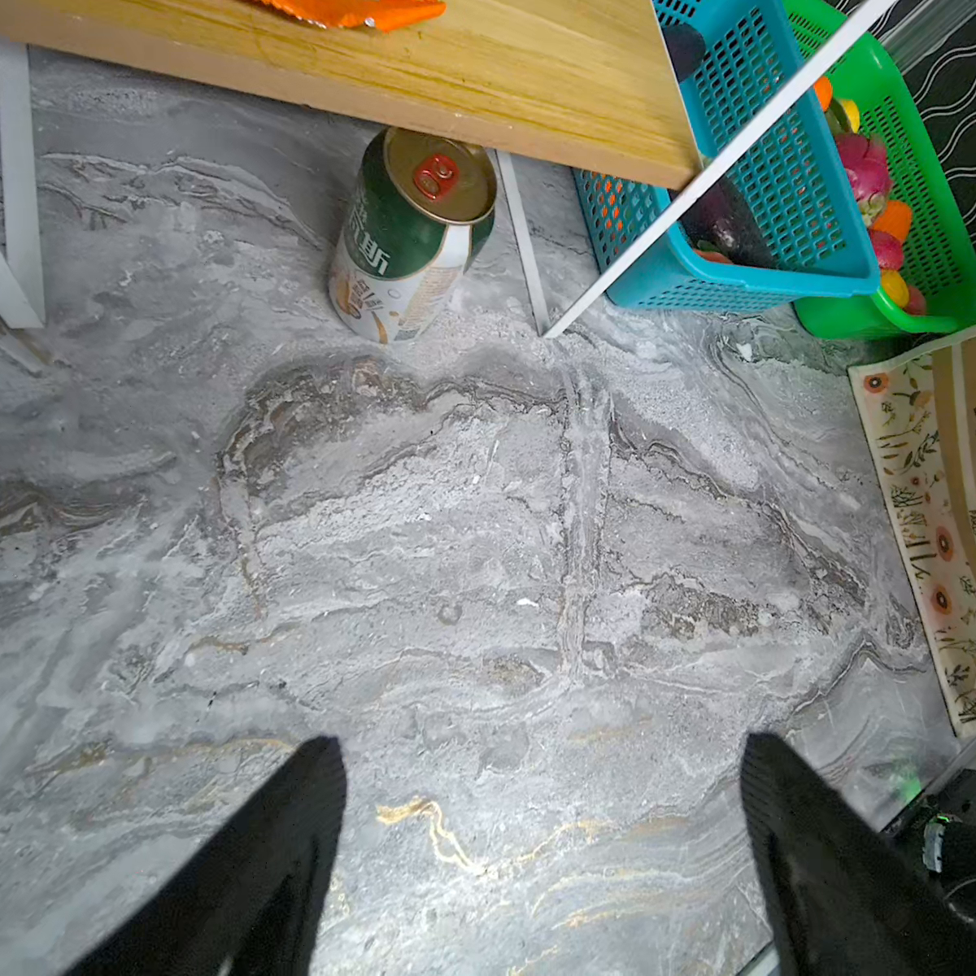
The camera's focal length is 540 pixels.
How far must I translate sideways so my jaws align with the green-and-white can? Left by 2.0 inches
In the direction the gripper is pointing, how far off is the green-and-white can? 7.9 inches
